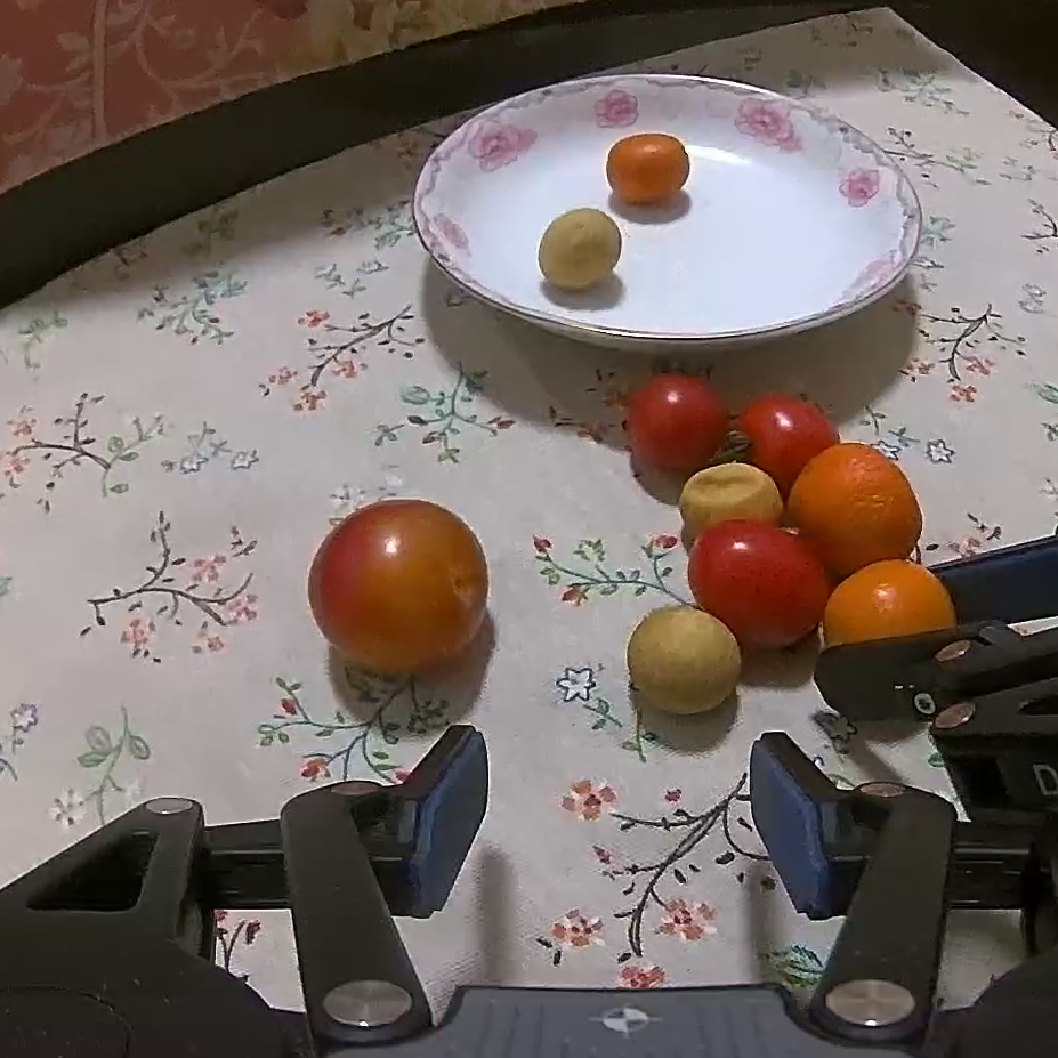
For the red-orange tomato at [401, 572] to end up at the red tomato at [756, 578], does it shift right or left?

right

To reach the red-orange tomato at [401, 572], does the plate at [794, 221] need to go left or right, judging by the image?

left

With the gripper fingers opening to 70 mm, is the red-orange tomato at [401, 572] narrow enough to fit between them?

yes

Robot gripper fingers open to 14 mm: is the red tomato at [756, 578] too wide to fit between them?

yes

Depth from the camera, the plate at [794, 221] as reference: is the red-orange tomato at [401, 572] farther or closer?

closer

